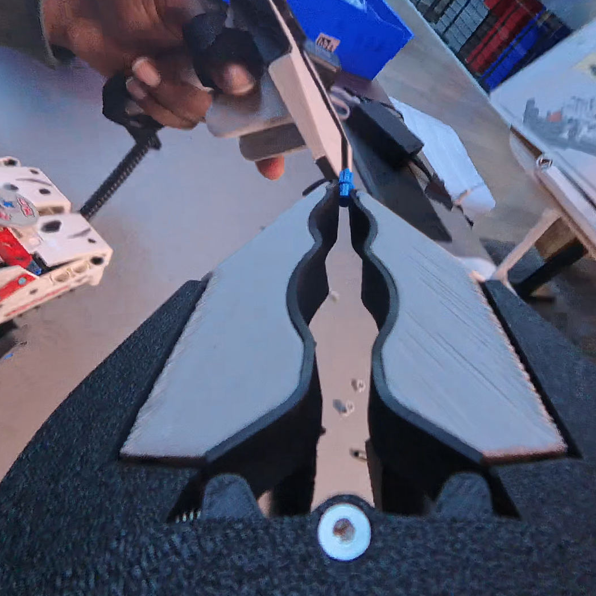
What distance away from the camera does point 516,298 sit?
87 millimetres

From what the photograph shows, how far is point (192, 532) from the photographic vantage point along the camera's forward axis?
2.26 inches

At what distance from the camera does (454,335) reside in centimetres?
8.1

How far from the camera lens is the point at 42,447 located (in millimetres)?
72

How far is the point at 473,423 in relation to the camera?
0.07 m

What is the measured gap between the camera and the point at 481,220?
2341 mm

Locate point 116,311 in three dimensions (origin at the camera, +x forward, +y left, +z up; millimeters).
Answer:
(286, 103, -4)

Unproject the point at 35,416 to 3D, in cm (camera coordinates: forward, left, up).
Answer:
(24.0, 11.9, -5.1)

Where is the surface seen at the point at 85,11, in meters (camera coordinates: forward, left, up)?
(0.244, 0.113, 0.158)

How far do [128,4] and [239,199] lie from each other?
182mm

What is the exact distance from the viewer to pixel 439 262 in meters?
0.10

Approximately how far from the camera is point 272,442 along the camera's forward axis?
7.2 centimetres

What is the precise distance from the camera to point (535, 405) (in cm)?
6.9
